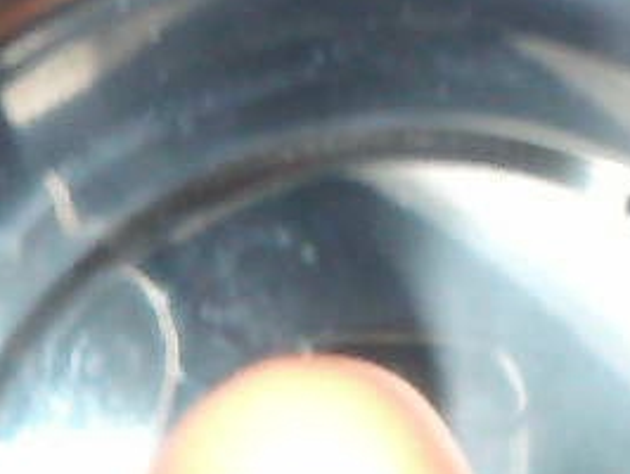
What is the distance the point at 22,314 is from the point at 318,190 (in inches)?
1.87

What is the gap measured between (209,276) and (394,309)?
0.028m

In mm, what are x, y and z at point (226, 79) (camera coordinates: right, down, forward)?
(-12, -22, 156)

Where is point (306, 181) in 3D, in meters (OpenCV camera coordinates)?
(-0.001, -0.008, 0.165)

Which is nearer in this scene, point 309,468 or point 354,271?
point 309,468

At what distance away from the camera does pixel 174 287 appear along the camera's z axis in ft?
0.533

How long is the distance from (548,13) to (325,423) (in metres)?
0.073

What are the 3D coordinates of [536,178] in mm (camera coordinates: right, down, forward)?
(34, -9, 163)

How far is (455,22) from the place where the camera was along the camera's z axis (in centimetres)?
15.3

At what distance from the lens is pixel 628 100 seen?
0.512ft

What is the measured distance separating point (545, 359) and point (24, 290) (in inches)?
3.08

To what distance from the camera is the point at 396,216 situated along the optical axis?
0.539 ft

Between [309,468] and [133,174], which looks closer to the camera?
[309,468]

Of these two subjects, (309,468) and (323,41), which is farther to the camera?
(323,41)

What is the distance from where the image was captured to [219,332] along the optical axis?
16.1 cm

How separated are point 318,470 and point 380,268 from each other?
6.6 cm

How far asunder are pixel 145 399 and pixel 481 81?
0.068 meters

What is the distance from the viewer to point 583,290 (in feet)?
0.528

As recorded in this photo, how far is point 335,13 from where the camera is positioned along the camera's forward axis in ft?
0.498

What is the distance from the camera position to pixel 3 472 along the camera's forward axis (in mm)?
158

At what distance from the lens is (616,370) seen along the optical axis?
0.159m
